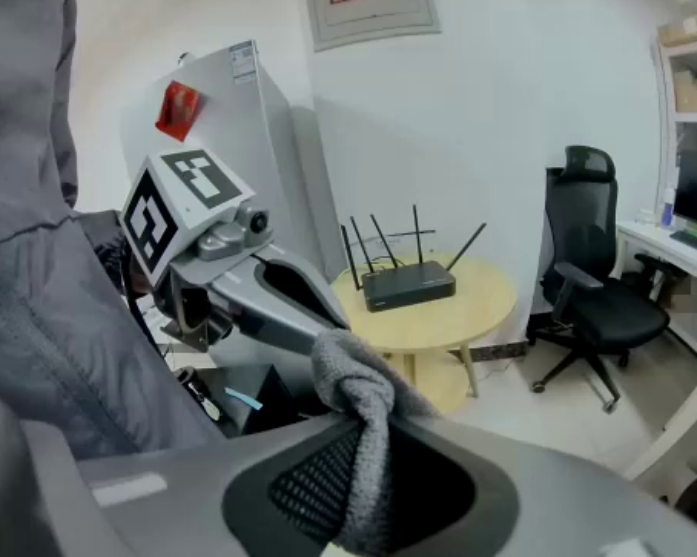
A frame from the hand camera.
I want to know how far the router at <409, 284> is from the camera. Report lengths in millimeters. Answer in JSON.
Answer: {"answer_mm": 645}
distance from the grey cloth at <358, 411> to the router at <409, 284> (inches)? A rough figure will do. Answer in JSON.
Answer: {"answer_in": 23}
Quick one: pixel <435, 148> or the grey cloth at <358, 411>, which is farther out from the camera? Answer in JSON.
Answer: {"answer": "pixel <435, 148>"}
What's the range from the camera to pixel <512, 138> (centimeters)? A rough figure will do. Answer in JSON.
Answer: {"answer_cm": 70}
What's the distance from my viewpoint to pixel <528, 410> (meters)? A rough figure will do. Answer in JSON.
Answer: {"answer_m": 0.88}
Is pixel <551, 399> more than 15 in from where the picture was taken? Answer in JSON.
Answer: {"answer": true}
